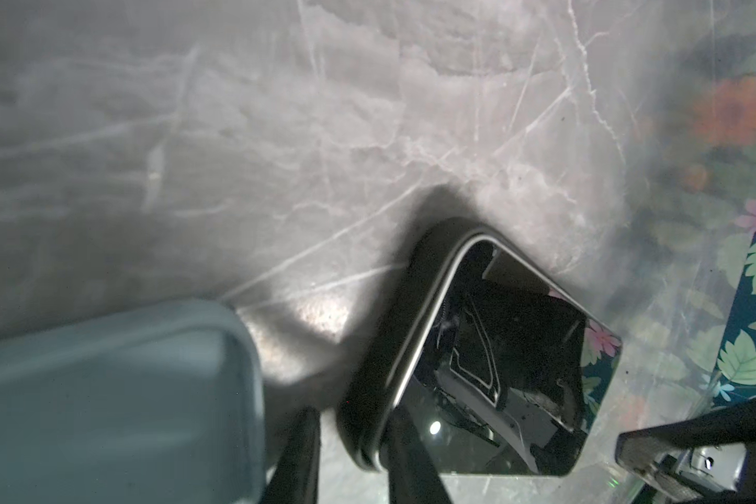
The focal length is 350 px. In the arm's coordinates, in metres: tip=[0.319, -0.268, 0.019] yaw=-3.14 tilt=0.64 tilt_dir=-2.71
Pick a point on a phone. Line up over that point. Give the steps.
Phone: pixel (492, 355)
Where the gripper would land: (352, 430)
Error right in the image ≈ 0.053 m
Error up in the image ≈ 0.006 m
Image right, in the arm's axes = (cos(yaw), sin(yaw)) = (cos(-3.14), sin(-3.14)) = (-1.000, -0.002)
Image up, in the arm's axes = (-sin(yaw), cos(yaw)) = (0.002, -1.000)
Move = error right × image right + error up × image up = 0.053 × (-1.000, -0.002) + 0.006 × (0.002, -1.000) = (-0.053, -0.006) m
Goal = tip + move = (0.319, -0.268) + (-0.053, -0.006) = (0.266, -0.274) m
Distance to move = √((-0.053)² + (-0.006)²) = 0.053 m
Lined up already (within 0.02 m)? 0.053 ≥ 0.02, so no
